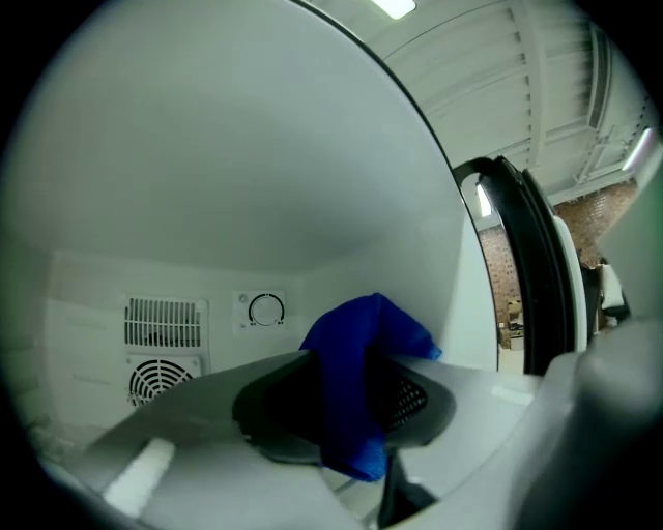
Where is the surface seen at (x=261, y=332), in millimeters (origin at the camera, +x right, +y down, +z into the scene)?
(-92, 78, 174)

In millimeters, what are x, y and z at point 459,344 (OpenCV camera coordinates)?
(74, 46, 75)

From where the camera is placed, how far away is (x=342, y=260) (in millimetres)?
152

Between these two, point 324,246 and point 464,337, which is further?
point 324,246

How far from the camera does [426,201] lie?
7.7 centimetres

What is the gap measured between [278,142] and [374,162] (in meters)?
0.037

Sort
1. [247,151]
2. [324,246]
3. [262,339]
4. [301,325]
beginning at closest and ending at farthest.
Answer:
[247,151], [324,246], [262,339], [301,325]

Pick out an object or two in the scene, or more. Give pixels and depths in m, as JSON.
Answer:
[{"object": "crumpled blue cloth", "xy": [359, 350], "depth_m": 0.097}]

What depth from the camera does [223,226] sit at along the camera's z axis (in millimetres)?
86

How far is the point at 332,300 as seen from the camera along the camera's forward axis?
170 millimetres

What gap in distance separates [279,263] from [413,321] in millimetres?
137

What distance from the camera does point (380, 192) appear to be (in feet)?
0.238

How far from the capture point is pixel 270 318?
0.185 meters

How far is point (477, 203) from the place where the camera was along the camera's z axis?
88.28 inches

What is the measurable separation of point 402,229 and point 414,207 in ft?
0.077

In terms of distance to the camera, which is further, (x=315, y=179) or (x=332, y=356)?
(x=332, y=356)

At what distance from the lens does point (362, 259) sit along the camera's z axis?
0.140 m

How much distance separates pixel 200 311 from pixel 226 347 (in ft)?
0.163
